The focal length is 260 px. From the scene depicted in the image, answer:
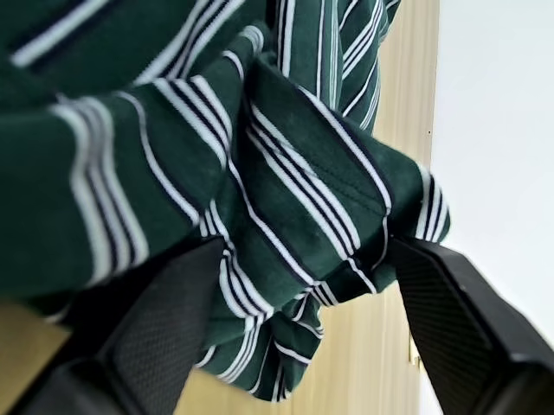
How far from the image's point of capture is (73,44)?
0.07 m

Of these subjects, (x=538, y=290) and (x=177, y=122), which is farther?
(x=538, y=290)

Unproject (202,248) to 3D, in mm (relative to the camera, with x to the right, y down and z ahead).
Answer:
(-25, 9, 83)

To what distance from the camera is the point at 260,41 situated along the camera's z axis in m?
0.10

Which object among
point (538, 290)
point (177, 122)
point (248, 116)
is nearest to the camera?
point (177, 122)

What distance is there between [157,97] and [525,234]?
717 millimetres

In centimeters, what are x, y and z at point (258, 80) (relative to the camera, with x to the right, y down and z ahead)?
(-0.8, -4.8, 9.0)

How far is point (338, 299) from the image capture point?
0.384 feet

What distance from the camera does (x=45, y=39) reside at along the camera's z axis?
6.1cm

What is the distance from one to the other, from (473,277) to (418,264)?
16 mm

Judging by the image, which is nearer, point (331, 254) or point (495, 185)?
point (331, 254)

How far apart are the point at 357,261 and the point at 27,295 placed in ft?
0.33

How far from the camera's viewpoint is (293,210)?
9.6 centimetres

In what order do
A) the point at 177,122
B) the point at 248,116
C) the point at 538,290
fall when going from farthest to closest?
the point at 538,290 → the point at 248,116 → the point at 177,122

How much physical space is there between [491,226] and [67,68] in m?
0.72

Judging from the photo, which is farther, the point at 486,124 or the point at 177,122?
the point at 486,124

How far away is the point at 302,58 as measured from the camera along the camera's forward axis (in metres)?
0.11

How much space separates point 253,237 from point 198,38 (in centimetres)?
6.8

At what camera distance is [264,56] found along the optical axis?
0.10 meters

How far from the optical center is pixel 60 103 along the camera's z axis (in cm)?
6.3

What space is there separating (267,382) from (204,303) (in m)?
0.09

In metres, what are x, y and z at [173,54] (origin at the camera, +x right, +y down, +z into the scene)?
(-0.033, -0.051, 0.080)

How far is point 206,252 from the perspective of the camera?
0.282 feet
